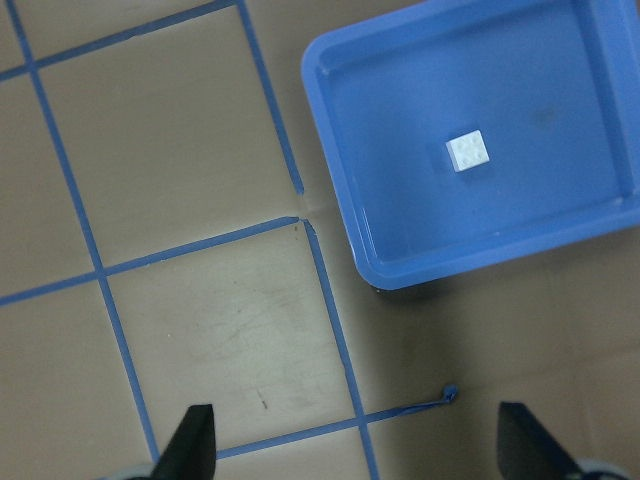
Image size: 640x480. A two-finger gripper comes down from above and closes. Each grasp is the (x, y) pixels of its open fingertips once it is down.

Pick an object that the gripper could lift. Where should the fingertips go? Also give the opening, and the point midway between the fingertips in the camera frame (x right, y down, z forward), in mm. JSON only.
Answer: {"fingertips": [[441, 160], [491, 143]], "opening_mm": 56, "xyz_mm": [153, -94, 500]}

